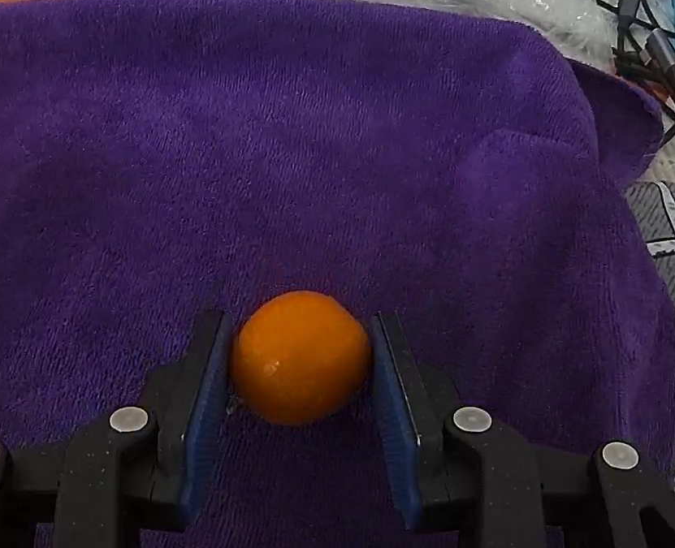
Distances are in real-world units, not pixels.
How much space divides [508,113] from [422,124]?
32 millimetres

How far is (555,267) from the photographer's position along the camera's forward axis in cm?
12.6

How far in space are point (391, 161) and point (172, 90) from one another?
3.55 inches

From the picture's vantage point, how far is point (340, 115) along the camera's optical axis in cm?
17.6

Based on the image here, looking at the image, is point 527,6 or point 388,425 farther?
point 527,6

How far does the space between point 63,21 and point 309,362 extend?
17.1 cm

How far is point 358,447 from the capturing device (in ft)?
0.40

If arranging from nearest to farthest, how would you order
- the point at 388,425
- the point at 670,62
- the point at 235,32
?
the point at 388,425 → the point at 235,32 → the point at 670,62

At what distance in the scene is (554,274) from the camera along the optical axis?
0.414ft

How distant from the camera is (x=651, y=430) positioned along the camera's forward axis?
106 mm

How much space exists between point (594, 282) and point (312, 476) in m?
0.09

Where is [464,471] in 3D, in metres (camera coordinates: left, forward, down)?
(-0.021, 0.077, 0.033)

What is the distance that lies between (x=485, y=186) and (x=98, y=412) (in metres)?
0.13

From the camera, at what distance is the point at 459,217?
15.8 cm

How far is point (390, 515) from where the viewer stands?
4.56 inches

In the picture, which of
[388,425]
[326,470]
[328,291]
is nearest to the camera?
[388,425]

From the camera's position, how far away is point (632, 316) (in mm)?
114

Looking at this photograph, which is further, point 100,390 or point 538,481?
point 100,390

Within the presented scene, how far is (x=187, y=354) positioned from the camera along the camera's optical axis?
9.9 centimetres

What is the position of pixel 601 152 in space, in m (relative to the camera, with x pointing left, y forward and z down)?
(-0.102, 0.170, -0.043)

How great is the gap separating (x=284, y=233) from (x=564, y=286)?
83mm

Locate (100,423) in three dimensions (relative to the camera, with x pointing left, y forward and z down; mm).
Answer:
(39, 76, 27)

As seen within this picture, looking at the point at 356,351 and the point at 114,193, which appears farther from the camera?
the point at 114,193
